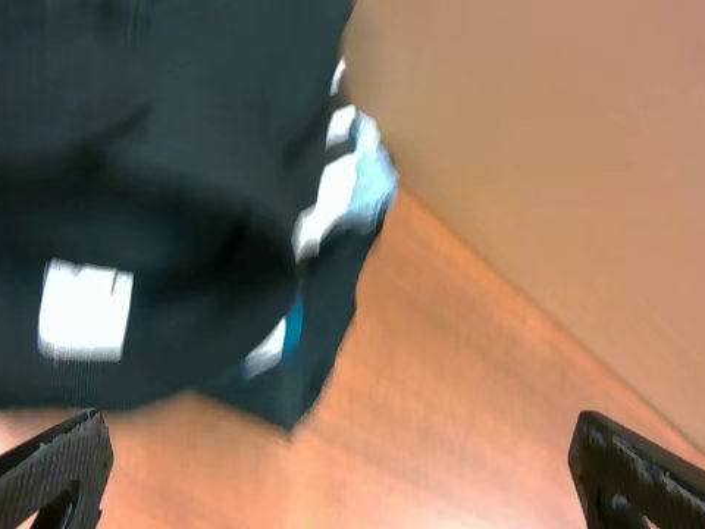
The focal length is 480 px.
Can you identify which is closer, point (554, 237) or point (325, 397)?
point (325, 397)

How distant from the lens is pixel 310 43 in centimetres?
24.5

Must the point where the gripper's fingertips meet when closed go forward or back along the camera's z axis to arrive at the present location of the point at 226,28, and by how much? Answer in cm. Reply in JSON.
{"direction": "forward", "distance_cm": 10.8}

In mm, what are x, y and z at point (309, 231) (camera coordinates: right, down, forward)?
(-28, -21, 307)

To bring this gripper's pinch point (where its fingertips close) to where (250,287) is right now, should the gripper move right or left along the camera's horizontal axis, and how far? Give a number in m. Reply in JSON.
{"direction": "left", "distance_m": 0.047}

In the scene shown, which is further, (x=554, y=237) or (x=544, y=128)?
(x=554, y=237)

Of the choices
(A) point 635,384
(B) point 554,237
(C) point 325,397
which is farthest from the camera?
(A) point 635,384

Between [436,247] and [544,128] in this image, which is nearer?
[544,128]

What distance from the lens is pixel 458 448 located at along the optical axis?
0.43m

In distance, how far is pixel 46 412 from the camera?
0.911ft

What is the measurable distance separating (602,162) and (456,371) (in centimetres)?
22.1

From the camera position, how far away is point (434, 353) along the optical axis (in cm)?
44.3

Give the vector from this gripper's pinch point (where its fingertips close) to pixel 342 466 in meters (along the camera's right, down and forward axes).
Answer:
(-0.005, 0.122, 0.272)

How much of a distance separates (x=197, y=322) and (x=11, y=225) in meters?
0.09

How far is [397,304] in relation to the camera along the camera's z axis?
43.6 cm

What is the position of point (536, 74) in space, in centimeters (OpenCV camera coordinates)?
(12.0, -12.4, 31.1)

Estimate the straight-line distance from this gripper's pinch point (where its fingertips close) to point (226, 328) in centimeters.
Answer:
15.6

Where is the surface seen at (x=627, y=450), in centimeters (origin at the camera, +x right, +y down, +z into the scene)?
(4.5, 3.0, 7.7)

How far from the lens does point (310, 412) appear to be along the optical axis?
0.36 m

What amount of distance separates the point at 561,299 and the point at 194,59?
0.43m

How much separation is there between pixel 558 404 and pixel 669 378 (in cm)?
13.2

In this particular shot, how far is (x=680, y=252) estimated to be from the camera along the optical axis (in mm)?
374

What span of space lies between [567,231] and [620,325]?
0.15 meters

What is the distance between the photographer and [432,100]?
0.36 metres

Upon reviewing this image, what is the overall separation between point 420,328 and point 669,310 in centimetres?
22.8

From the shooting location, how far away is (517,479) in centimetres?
45.7

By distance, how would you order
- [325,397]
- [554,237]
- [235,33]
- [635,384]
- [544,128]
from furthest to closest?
[635,384], [554,237], [325,397], [544,128], [235,33]
